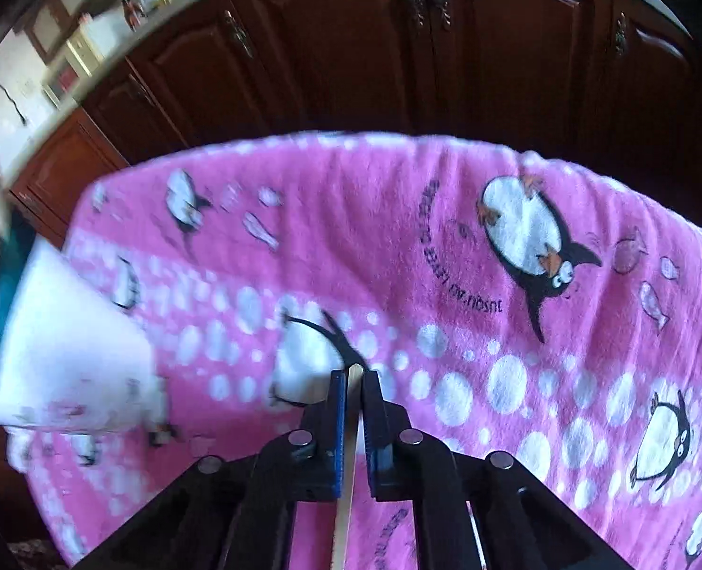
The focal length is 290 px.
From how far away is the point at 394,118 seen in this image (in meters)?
0.641

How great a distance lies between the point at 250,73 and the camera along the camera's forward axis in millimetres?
566

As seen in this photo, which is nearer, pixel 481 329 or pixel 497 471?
pixel 497 471

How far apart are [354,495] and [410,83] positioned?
71.9 centimetres

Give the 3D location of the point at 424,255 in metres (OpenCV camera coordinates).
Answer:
(0.029, -0.012, 0.111)

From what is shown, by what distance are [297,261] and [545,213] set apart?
111 millimetres

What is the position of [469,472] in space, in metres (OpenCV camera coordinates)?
(0.033, 0.050, 0.063)

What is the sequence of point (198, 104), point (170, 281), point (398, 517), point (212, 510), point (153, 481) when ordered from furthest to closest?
point (198, 104)
point (170, 281)
point (153, 481)
point (398, 517)
point (212, 510)

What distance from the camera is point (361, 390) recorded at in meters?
0.107

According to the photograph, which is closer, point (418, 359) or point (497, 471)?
point (497, 471)

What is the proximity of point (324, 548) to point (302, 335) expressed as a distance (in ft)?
0.341

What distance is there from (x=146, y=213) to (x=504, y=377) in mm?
254

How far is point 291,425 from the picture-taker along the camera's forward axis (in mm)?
121

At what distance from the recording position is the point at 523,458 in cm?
8.9

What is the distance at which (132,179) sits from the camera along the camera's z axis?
19.5 centimetres

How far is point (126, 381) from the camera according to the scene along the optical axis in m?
0.131

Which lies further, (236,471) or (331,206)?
(331,206)

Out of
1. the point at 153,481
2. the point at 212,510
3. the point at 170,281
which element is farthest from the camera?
the point at 170,281

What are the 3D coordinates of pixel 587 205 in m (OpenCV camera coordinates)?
(0.093, -0.034, 0.083)

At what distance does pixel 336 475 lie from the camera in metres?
0.064

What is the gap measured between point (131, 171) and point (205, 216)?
148 mm

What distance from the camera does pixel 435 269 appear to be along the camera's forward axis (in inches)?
4.38

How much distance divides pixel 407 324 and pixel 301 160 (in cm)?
9.0
